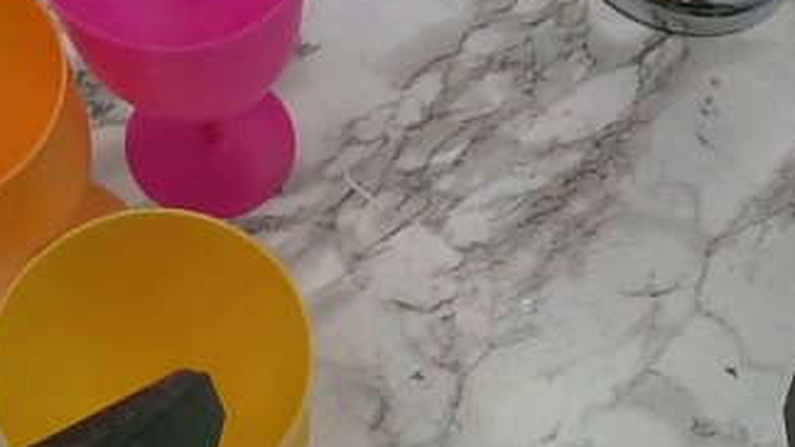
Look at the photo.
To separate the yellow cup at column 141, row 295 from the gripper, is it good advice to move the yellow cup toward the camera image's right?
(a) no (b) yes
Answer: a
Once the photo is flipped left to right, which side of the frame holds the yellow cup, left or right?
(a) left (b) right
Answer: b
